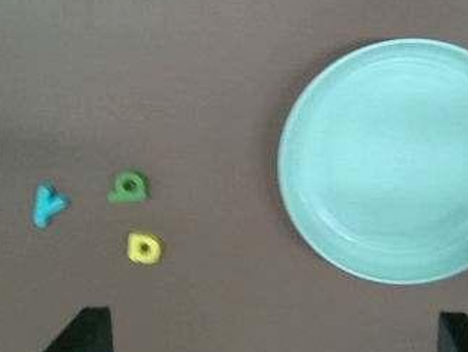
Q: How far must the end effector travel sideways and vertically to aim directly at the blue plate @ column 409, row 154?
a: 9 cm to the left / 0 cm up
b: 9 cm to the right / 0 cm up
A: b
Q: Does the TCP fall short of the blue plate @ column 409, row 154 after 10 cm along its heading?
a: No
b: Yes
A: b
